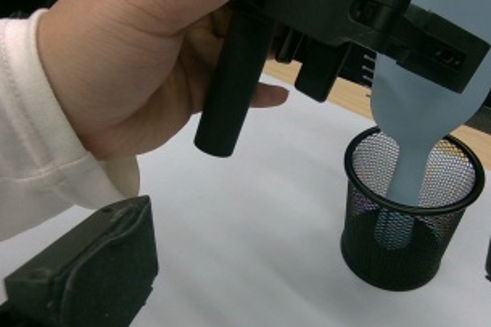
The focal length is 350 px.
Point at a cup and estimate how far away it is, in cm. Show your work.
Position in the image: (396, 235)
Edge pixels: (346, 205), (461, 217)
Size in pixels = √((461 - 346)² + (217 - 205)²) = 116 px
True size ≈ 7.5 cm
Depth = focal length × true size / size in pixels = 350 × 7.5 / 116 = 22.6 cm
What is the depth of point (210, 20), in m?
0.190
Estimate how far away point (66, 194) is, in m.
0.172
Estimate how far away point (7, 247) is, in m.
0.315
